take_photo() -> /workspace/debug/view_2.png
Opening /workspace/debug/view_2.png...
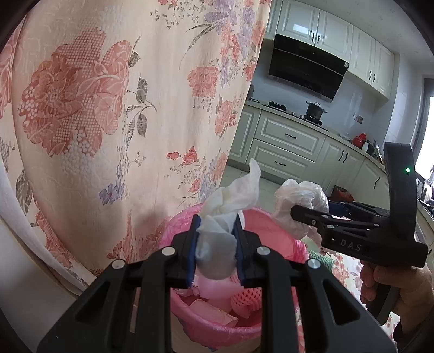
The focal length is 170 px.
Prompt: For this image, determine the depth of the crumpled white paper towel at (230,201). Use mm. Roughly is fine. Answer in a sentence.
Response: From where the picture was taken, the crumpled white paper towel at (230,201) is about 125 mm away.

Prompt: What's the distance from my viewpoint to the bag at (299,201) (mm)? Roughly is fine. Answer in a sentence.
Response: From where the picture was taken, the bag at (299,201) is about 181 mm away.

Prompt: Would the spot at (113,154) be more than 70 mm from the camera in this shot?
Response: Yes

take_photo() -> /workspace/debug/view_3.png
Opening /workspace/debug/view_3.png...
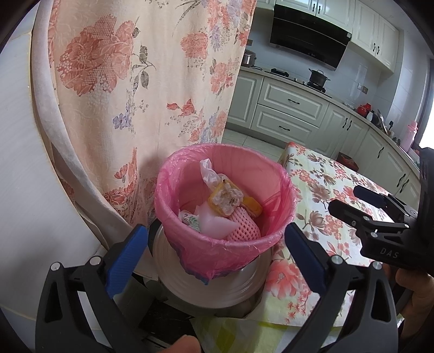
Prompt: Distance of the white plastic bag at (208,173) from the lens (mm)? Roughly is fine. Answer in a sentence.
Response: From the viewpoint of this photo, the white plastic bag at (208,173) is 343 mm away.

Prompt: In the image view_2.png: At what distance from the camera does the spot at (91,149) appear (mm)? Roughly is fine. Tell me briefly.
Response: The spot at (91,149) sits 97 mm from the camera.

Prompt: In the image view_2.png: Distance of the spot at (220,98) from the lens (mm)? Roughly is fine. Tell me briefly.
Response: The spot at (220,98) is at a depth of 395 mm.

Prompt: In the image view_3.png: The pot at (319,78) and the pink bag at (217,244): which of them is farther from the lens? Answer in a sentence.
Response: Of the pot at (319,78) and the pink bag at (217,244), the more remote from the camera is the pot.

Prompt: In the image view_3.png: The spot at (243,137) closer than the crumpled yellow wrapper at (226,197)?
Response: No

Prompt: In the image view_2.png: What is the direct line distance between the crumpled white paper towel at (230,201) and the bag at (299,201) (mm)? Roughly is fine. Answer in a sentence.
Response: The actual distance between the crumpled white paper towel at (230,201) and the bag at (299,201) is close to 105 mm.

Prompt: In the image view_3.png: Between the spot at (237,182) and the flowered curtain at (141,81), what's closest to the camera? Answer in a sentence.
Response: Between the spot at (237,182) and the flowered curtain at (141,81), the one closer to the camera is the flowered curtain at (141,81).

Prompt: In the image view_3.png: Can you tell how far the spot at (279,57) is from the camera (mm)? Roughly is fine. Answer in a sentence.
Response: Along the camera's viewing axis, the spot at (279,57) is 1591 mm out.

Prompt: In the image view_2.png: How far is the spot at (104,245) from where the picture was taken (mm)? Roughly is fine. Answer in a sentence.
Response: Seen from the camera, the spot at (104,245) lies at a depth of 129 mm.

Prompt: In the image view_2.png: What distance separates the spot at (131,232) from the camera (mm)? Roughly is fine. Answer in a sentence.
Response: Along the camera's viewing axis, the spot at (131,232) is 209 mm out.

